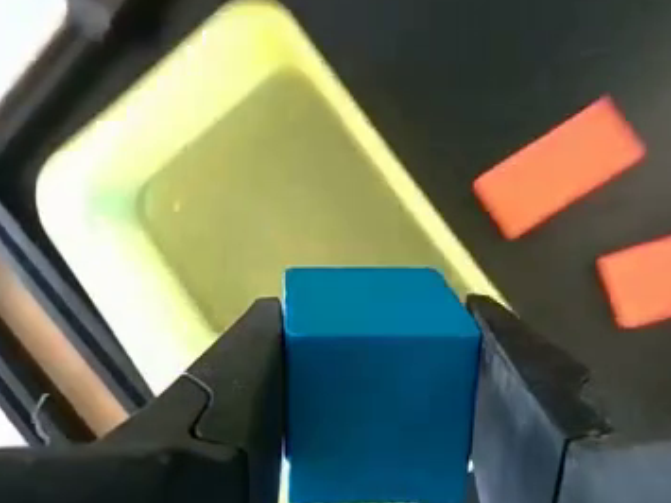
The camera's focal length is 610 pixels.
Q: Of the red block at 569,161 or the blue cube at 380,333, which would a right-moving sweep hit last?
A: the red block
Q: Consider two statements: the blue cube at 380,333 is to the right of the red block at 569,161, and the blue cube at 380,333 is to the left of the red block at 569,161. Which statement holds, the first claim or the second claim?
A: the second claim
